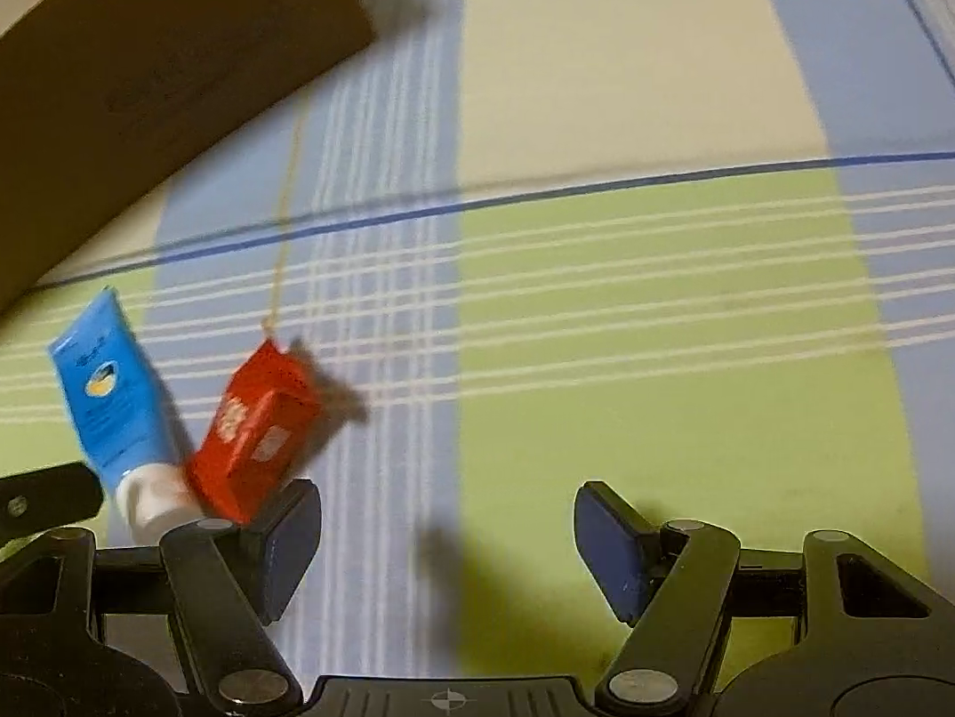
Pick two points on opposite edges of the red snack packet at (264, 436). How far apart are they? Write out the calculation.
Physical size ≈ 3.0 cm
Edge pixels: (216, 412), (296, 453)
Size in pixels = √((296 − 216)² + (453 − 412)²) = 90 px
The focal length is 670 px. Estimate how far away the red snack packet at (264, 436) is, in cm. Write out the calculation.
Depth = focal length × physical size / size in pixels = 670 × 3.0 / 90 = 22.3 cm
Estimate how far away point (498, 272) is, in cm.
23.5
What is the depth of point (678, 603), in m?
0.074
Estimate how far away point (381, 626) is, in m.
0.195
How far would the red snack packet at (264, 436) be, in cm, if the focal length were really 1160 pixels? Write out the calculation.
Depth = focal length × physical size / size in pixels = 1160 × 3.0 / 90 = 38.7 cm
